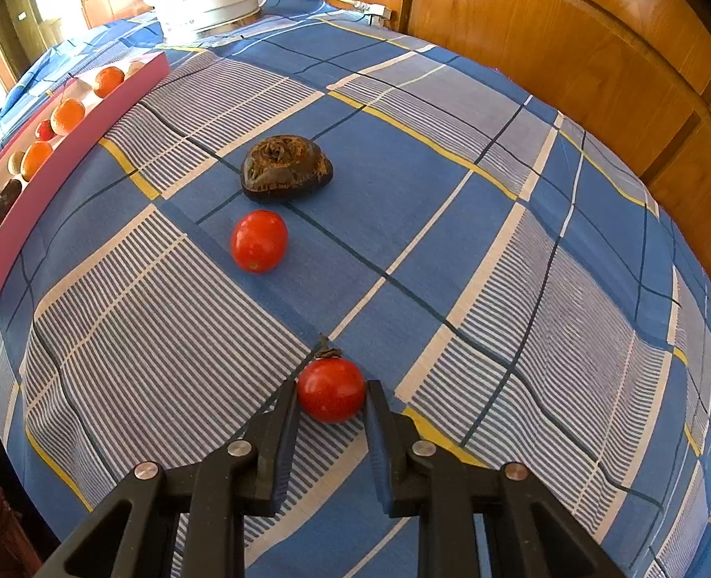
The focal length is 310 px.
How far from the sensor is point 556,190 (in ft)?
0.645

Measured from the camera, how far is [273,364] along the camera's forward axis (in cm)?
12.6

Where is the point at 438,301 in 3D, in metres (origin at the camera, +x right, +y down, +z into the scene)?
(0.040, 0.006, 0.148)

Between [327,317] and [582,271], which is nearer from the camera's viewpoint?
[327,317]

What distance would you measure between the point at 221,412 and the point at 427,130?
0.220 m

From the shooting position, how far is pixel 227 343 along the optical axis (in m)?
0.127

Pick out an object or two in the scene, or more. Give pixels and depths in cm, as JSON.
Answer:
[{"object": "small red tomato", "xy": [331, 389], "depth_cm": 10.5}, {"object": "dark brown fruit", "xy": [286, 169], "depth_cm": 14.6}]

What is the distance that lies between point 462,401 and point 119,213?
0.218m

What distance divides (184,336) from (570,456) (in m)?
0.207

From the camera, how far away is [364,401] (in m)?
0.110

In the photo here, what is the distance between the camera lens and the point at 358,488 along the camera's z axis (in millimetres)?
106

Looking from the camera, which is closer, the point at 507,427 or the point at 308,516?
the point at 308,516

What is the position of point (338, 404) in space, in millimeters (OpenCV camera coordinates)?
(-6, 41, 104)

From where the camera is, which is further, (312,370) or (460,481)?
(312,370)

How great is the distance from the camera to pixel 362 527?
99 millimetres

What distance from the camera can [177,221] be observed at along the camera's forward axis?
0.150 meters

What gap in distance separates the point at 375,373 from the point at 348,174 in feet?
0.378

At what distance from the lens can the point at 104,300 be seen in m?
0.124
